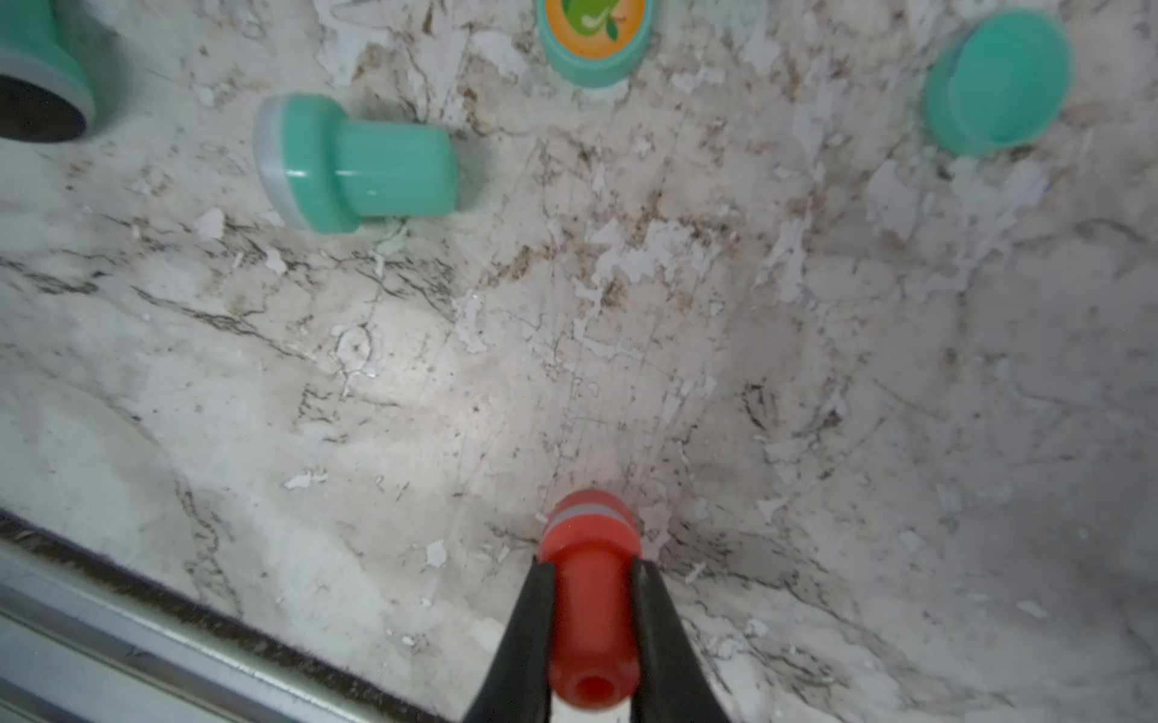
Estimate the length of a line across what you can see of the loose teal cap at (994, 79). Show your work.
True span ≈ 2.7 cm
Endpoints: (963, 41), (1039, 134)
Apparent span = √((1039 − 963)² + (134 − 41)²) = 120 px
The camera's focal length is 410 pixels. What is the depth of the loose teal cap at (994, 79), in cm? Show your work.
Distance from the camera = focal length × true span ÷ apparent span = 410 × 2.7 ÷ 120 = 9.2 cm
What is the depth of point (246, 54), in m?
0.099
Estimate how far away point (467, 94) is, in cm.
9.9
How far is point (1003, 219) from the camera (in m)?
0.100
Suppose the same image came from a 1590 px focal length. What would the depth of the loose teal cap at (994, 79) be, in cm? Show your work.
Distance from the camera = focal length × true span ÷ apparent span = 1590 × 2.7 ÷ 120 = 35.8 cm
